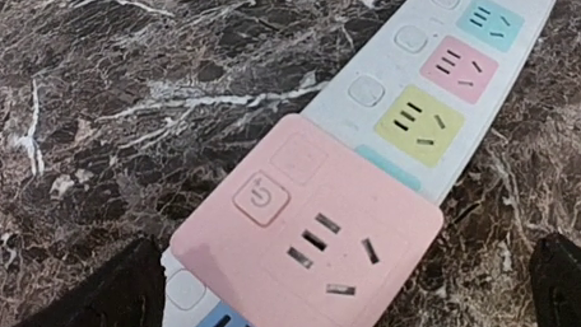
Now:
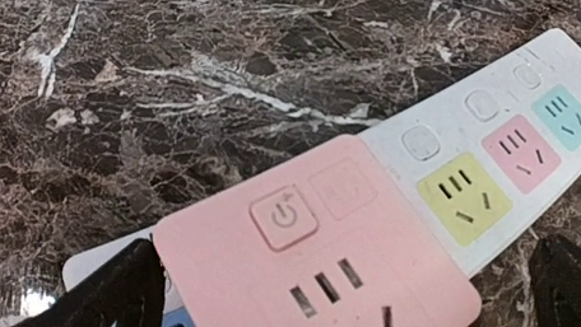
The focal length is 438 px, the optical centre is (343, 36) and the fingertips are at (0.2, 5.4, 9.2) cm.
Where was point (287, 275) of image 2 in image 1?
[280, 241]
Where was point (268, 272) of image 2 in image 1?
[265, 245]
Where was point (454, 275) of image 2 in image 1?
[411, 197]
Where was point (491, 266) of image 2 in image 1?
[467, 174]
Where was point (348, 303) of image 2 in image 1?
[334, 246]
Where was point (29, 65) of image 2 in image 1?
[15, 151]
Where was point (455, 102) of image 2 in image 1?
[386, 44]
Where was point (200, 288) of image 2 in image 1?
[219, 274]
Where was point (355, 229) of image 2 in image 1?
[320, 187]
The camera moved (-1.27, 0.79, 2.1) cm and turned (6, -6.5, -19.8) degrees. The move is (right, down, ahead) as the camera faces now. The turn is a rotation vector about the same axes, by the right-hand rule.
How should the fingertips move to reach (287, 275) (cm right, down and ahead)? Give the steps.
Match in image 1: (280, 241)
Lens distortion: too large to triangulate
Depth by eye ≈ 8.5 cm
Right of the camera ≈ -1.2 cm
Down from the camera ≈ 5.2 cm
From the fingertips = (right, down, depth) - fingertips = (-1.2, 5.2, 8.5) - (0.2, 5.4, 9.2) = (-1.4, -0.2, -0.7) cm
Between the fingers? yes
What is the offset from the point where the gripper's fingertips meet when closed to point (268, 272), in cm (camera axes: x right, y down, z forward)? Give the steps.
Match in image 1: (265, 245)
Lens distortion: too large to triangulate
Depth by eye ≈ 8.5 cm
Right of the camera ≈ -1.6 cm
Down from the camera ≈ 5.1 cm
From the fingertips = (right, down, depth) - fingertips = (-1.6, 5.1, 8.5) - (0.2, 5.4, 9.2) = (-1.8, -0.3, -0.7) cm
Between the fingers? yes
